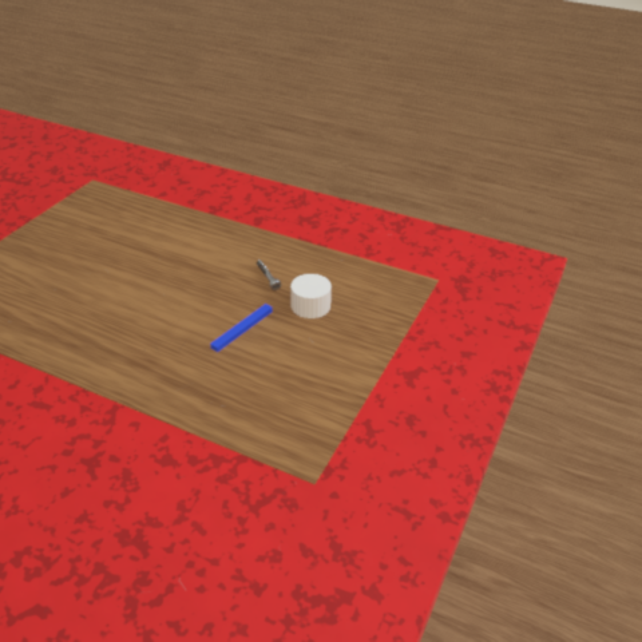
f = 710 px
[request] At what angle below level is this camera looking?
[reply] 40 degrees
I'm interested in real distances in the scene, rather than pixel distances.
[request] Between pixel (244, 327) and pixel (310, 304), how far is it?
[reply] 6.5 centimetres
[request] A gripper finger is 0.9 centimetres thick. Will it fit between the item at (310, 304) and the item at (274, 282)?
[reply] yes
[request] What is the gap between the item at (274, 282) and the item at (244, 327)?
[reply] 2.6 centimetres
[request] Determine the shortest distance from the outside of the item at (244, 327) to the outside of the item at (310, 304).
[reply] 1.9 centimetres
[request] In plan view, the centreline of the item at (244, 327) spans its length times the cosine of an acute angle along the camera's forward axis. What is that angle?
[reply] 37 degrees
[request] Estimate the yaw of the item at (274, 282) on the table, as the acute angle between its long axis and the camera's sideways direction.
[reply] 63 degrees
